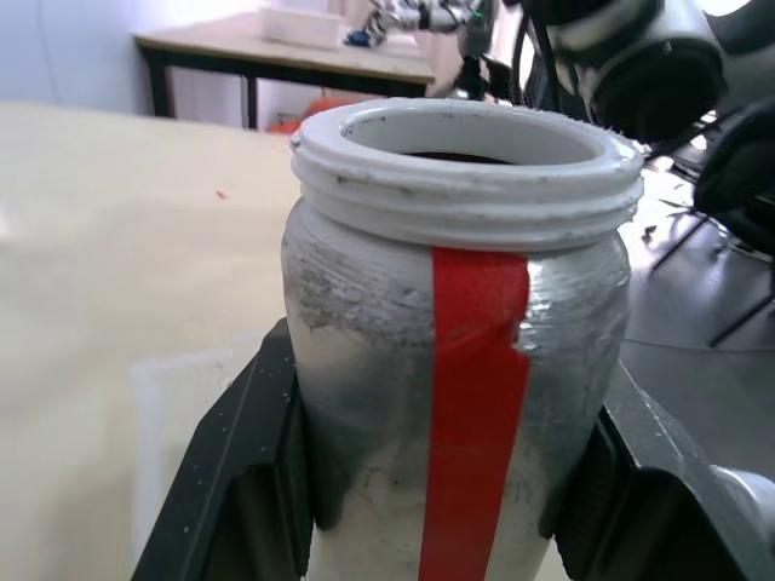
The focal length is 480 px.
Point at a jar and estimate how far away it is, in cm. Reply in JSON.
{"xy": [460, 362], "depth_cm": 5.4}
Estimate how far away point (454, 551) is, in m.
0.066
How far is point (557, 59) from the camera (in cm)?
25.9
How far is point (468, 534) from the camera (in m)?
0.064
